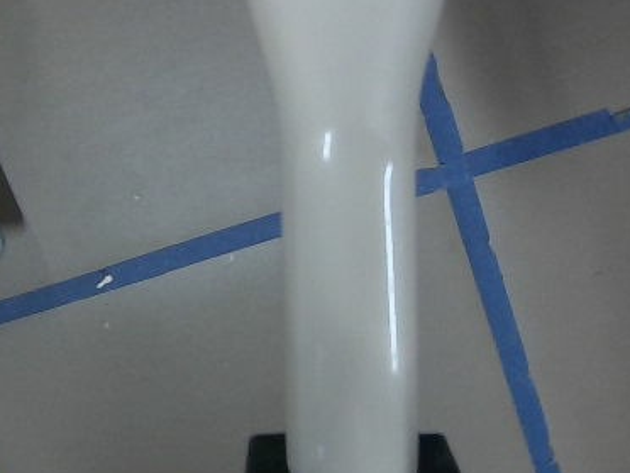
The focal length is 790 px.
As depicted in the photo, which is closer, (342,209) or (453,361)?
(342,209)

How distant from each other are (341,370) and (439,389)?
7.87 inches

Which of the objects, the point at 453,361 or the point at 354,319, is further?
the point at 453,361

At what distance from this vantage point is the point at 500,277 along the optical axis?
296 millimetres

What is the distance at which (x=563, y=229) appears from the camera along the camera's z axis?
0.940ft

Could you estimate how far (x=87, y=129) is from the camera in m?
0.28

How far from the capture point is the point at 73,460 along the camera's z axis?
13.73 inches

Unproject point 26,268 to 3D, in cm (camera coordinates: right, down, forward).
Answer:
(-11.5, 1.3, 31.0)

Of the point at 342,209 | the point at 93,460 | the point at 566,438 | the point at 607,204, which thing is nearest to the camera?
the point at 342,209

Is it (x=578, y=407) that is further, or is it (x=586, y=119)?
(x=578, y=407)

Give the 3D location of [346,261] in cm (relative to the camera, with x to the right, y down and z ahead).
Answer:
(0.5, 0.4, 12.6)

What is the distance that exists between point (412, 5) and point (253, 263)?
19.1 centimetres

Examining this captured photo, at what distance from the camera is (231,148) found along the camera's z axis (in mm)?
283

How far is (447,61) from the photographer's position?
26.4 centimetres

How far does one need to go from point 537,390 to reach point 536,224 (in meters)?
0.07

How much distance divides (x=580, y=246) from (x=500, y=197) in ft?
0.12

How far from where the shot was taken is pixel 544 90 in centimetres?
26.6

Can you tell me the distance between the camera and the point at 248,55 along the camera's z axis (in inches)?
10.54

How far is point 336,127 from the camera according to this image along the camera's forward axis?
123 millimetres

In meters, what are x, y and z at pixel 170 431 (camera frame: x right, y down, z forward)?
(-0.062, 0.083, 0.338)

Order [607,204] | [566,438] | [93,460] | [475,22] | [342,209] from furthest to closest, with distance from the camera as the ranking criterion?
[93,460] → [566,438] → [607,204] → [475,22] → [342,209]

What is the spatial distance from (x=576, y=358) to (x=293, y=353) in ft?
0.68
